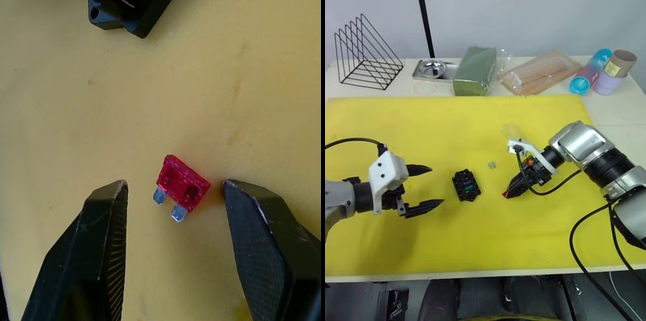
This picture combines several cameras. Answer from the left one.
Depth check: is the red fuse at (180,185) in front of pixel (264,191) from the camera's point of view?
no
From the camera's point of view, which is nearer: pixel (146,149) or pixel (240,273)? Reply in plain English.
The nearer one is pixel (240,273).
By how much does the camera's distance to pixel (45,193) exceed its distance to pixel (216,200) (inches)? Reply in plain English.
2.6 inches farther.
